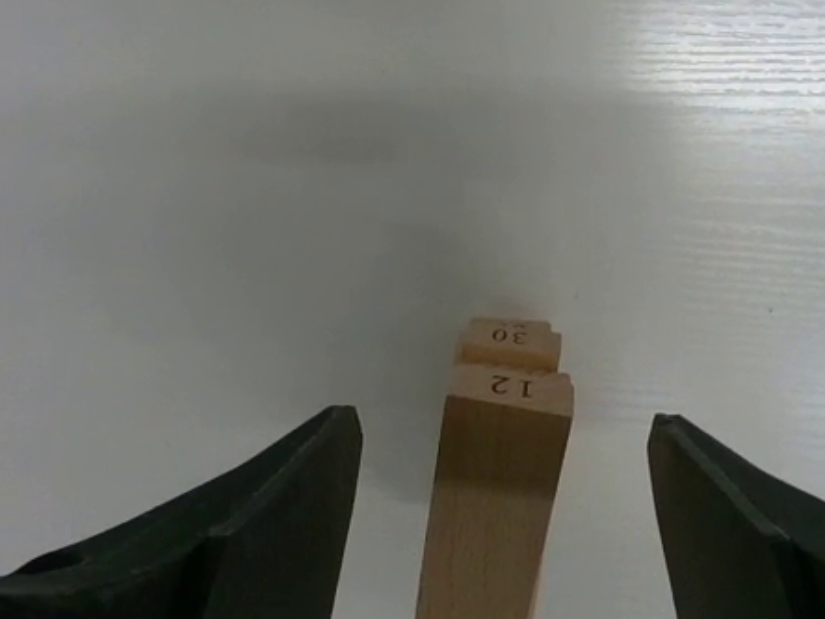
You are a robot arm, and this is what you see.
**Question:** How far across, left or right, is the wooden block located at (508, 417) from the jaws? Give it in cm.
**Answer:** 0.2 centimetres right

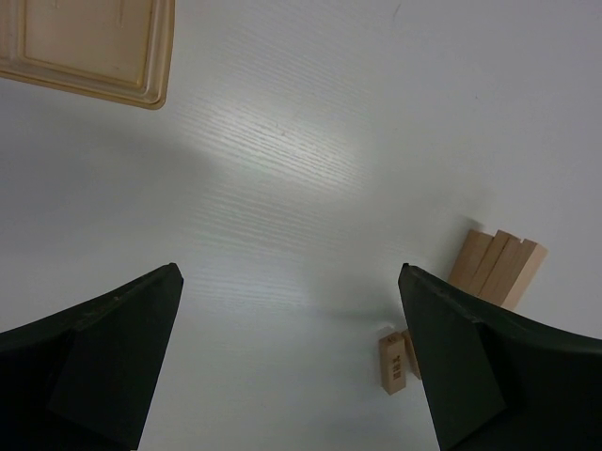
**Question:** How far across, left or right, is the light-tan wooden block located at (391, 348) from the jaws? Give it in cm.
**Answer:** 10.3 centimetres right

